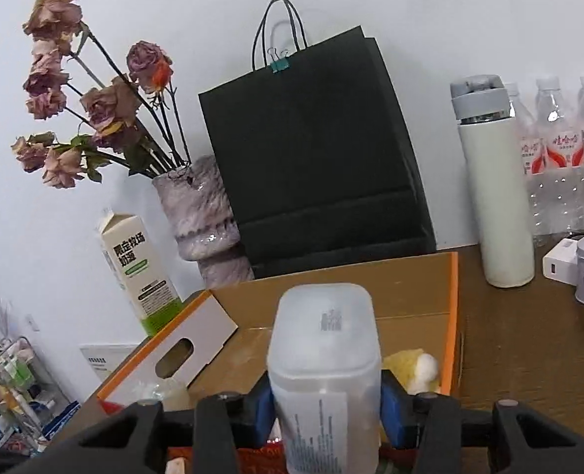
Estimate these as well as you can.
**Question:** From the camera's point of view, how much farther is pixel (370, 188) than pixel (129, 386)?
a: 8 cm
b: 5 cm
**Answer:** a

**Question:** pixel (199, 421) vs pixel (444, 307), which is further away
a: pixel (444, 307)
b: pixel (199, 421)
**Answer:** a

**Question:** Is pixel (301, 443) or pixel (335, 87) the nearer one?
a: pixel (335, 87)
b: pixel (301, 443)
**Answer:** b

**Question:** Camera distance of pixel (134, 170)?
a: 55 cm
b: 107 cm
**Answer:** a

